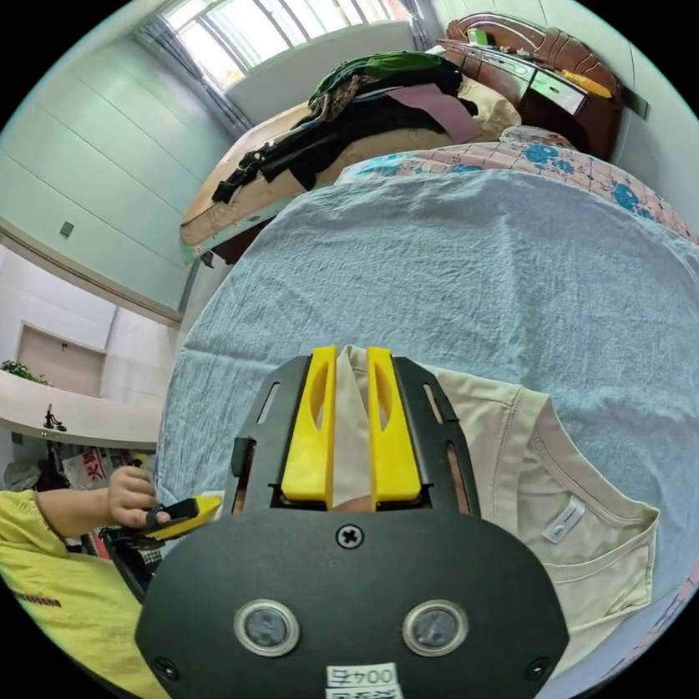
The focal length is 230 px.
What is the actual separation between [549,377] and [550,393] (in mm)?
22

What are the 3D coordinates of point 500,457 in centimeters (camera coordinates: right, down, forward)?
(15.6, 10.9, 19.3)

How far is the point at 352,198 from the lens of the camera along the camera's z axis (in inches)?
15.81

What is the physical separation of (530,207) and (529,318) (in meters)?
0.195

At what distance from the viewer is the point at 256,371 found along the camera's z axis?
38.0cm

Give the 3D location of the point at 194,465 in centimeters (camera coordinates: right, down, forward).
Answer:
(-33.0, 24.0, 38.8)

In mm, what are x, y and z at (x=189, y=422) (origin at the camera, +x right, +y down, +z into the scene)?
(-354, 155, 425)

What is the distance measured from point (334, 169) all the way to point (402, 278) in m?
1.361

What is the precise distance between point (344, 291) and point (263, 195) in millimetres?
1535

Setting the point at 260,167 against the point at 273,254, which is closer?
the point at 273,254

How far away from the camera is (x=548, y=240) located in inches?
9.88

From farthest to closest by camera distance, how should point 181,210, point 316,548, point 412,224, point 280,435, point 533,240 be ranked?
point 181,210 → point 412,224 → point 533,240 → point 280,435 → point 316,548

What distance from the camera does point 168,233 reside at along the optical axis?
213.6 cm

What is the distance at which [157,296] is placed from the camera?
218.5 centimetres

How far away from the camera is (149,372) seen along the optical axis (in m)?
2.411

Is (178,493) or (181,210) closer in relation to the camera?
(178,493)

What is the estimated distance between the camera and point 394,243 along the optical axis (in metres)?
0.354

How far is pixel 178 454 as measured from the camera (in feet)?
1.369

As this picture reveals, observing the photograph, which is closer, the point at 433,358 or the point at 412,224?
the point at 433,358

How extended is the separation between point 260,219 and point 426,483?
195.0 centimetres

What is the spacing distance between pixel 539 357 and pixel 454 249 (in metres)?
0.194

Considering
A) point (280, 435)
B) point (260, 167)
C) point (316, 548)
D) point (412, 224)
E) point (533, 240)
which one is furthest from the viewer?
point (260, 167)

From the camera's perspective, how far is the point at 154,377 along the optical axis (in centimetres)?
234.0
